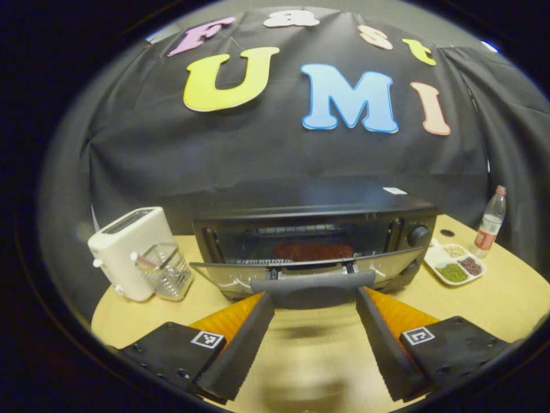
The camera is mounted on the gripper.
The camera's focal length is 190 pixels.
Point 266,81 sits 50.1 cm from the camera.
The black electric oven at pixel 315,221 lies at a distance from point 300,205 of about 4.1 cm.
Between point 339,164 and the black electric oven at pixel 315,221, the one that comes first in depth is the black electric oven at pixel 315,221.
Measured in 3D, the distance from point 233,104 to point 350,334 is 73.4 cm.
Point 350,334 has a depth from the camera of 19.2 cm.
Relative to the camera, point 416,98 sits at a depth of 48.5 cm.
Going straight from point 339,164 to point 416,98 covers 54.6 cm.
